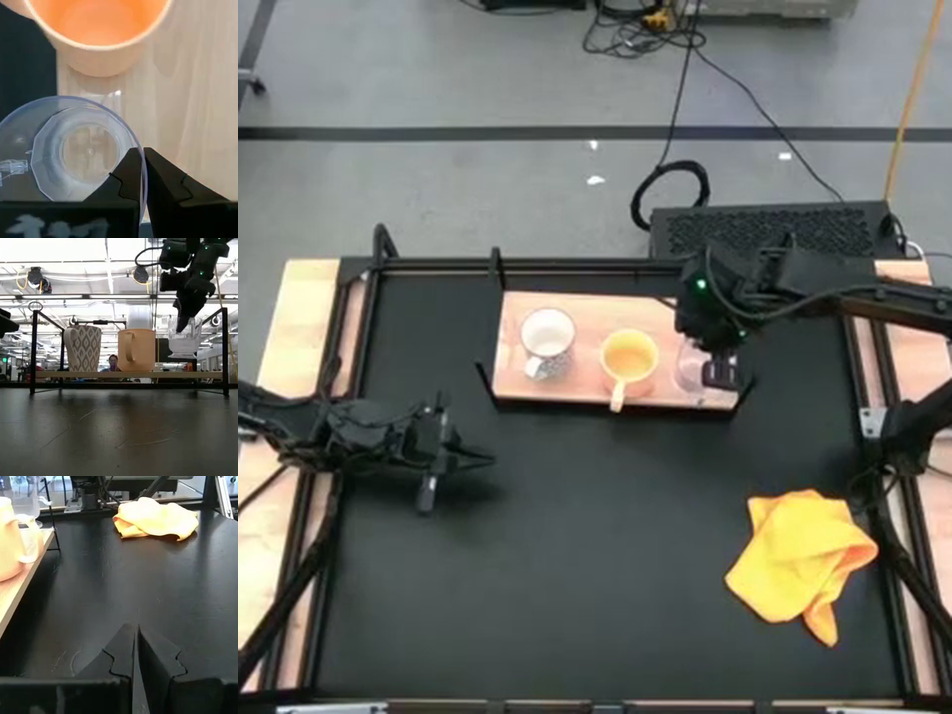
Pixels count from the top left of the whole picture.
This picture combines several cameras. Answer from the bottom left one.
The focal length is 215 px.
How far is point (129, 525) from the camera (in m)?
0.49
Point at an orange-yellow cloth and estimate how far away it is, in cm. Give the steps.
Position in the image: (157, 517)
Endpoints: (114, 516), (198, 521)
Span in pixels = √((198 - 114)² + (521 - 516)²) = 84 px
Physical span ≈ 19.7 cm
Distance = focal length × physical span / span in pixels = 215 × 19.7 / 84 = 50.4 cm
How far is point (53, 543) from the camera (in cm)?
46.9
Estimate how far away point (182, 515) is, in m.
0.50
